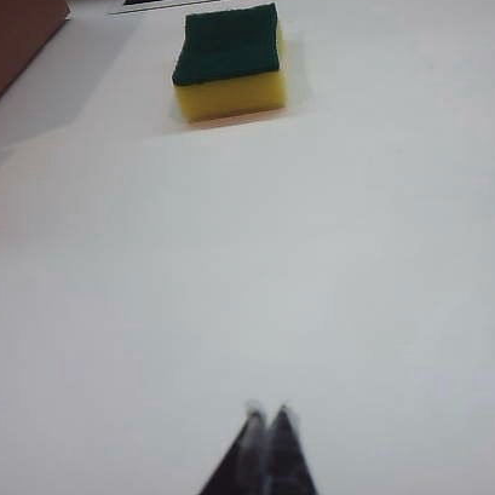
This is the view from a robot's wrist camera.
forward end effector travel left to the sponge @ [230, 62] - 11.5 in.
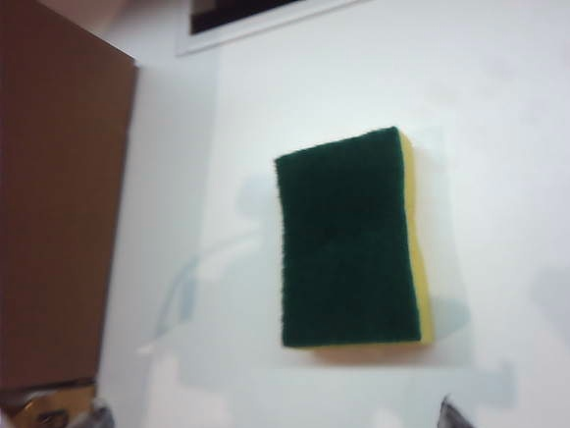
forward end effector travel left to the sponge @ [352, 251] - 4.6 in.
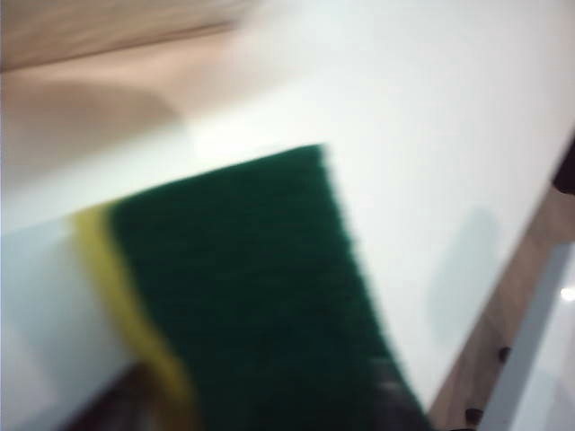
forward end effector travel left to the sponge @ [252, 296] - 0.3 in.
